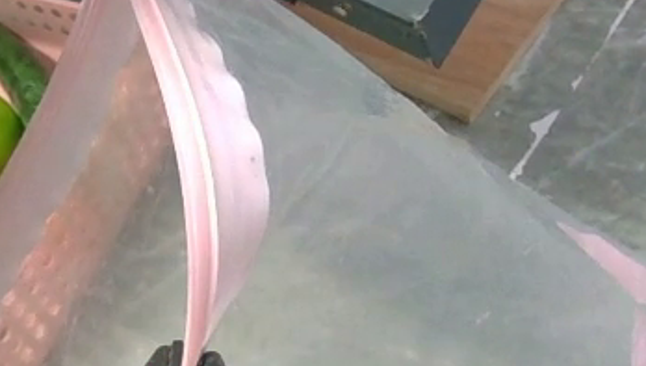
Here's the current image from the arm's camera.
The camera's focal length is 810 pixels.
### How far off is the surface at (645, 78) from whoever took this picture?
505 mm

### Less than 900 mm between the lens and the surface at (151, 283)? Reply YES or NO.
YES

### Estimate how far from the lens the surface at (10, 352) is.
407 mm

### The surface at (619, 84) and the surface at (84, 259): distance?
329 mm

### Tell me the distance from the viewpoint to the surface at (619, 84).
505 mm

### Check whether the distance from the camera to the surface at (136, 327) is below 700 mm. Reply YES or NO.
YES

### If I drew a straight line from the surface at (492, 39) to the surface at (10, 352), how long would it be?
337 mm

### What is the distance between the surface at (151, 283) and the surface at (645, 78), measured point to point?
312 mm

